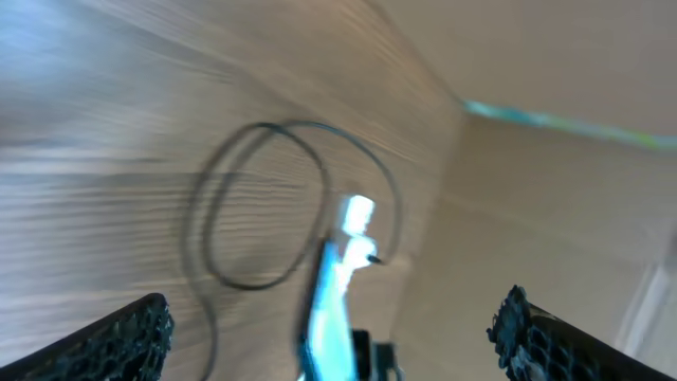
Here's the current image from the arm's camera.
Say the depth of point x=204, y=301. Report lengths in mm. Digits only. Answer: 385
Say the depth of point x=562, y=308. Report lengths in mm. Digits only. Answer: 689
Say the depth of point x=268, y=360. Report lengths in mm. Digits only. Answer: 513
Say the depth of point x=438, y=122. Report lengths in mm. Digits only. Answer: 725
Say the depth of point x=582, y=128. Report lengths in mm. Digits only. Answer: 697
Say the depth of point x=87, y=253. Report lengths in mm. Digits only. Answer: 275
